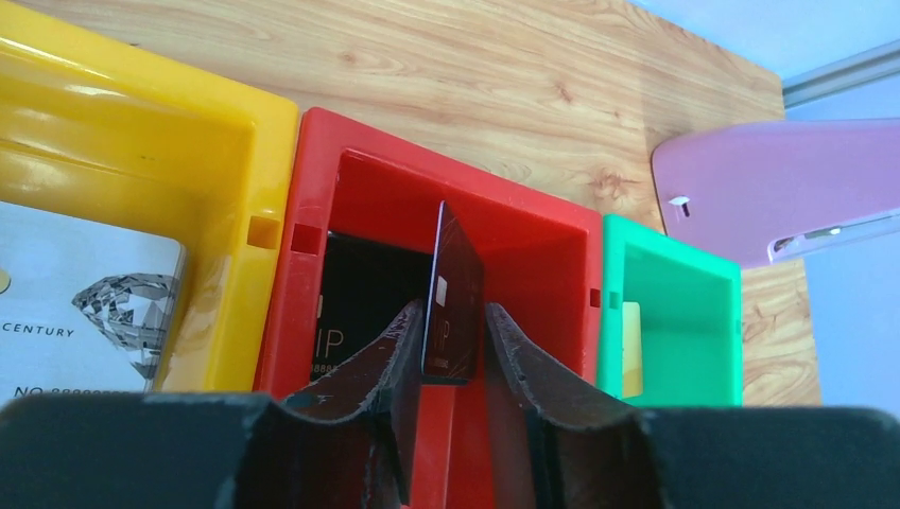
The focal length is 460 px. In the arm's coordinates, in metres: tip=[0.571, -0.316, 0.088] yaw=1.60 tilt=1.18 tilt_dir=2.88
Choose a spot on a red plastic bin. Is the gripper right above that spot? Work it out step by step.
Red plastic bin: at (373, 182)
Going straight down, the gripper lands at: (365, 321)
Error right in the image ≈ -0.031 m
Error up in the image ≈ 0.037 m
Image right, in the arm's axes = (cos(yaw), sin(yaw)) = (cos(1.60), sin(1.60)) = (-0.029, 1.000)
Image up, in the arm's axes = (-sin(yaw), cos(yaw)) = (-1.000, -0.029)
Move = error right × image right + error up × image up = -0.031 × (-0.029, 1.000) + 0.037 × (-1.000, -0.029) = (-0.036, -0.032) m
New position = tip + move = (0.571, -0.316) + (-0.036, -0.032) = (0.535, -0.348) m
Distance to move = √((-0.036)² + (-0.032)²) = 0.048 m
Lined up (within 0.02 m)? 0.048 ≥ 0.02, so no
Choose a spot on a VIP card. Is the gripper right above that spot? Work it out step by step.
VIP card: at (88, 273)
Going straight down, the gripper lands at: (365, 321)
Error right in the image ≈ -0.098 m
Error up in the image ≈ 0.009 m
Image right, in the arm's axes = (cos(yaw), sin(yaw)) = (cos(1.60), sin(1.60)) = (-0.029, 1.000)
Image up, in the arm's axes = (-sin(yaw), cos(yaw)) = (-1.000, -0.029)
Move = error right × image right + error up × image up = -0.098 × (-0.029, 1.000) + 0.009 × (-1.000, -0.029) = (-0.006, -0.098) m
New position = tip + move = (0.571, -0.316) + (-0.006, -0.098) = (0.565, -0.414) m
Distance to move = √((-0.006)² + (-0.098)²) = 0.098 m
Lined up (within 0.02 m)? 0.098 ≥ 0.02, so no
